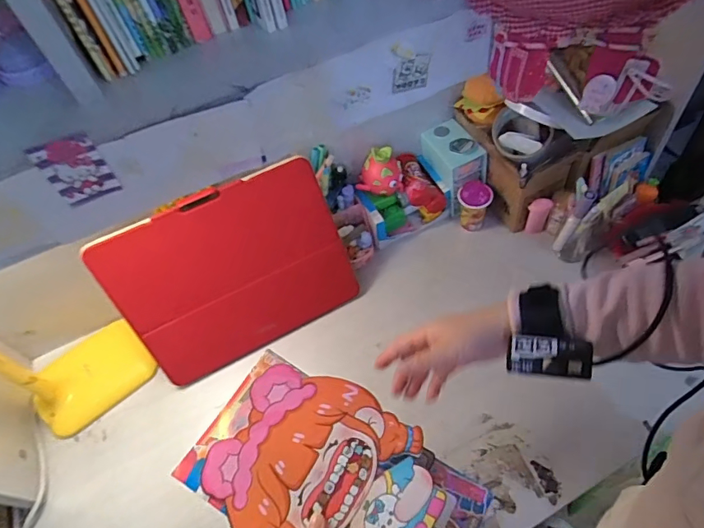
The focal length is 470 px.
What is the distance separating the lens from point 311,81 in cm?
35.0

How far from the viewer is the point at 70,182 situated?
0.327 m

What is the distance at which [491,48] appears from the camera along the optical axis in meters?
0.383

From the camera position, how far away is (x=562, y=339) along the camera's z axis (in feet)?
1.311

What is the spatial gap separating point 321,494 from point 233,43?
0.374 metres

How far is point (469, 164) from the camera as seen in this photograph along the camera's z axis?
0.716 meters

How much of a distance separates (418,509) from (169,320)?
1.303ft

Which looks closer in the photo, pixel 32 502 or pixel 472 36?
pixel 472 36

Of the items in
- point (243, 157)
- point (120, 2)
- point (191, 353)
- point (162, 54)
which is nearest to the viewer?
point (120, 2)

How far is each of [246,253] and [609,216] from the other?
0.534 metres

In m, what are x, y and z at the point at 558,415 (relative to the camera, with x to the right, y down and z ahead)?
(0.268, 0.197, 0.598)

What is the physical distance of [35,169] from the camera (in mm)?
312

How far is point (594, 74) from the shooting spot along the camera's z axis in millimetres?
349

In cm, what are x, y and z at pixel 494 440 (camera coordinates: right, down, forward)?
(18.1, 22.3, 58.6)

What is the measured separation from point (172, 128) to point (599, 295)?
1.215 ft

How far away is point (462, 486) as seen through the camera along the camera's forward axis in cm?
43.5

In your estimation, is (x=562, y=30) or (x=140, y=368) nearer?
(x=562, y=30)

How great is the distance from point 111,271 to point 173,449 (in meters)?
0.237

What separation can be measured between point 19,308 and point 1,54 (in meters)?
0.434

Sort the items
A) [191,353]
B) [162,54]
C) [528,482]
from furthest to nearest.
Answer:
[191,353] > [528,482] > [162,54]

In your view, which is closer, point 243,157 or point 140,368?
point 243,157

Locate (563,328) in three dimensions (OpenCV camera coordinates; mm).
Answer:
(190, 58, 410)

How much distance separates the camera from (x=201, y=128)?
0.333 metres
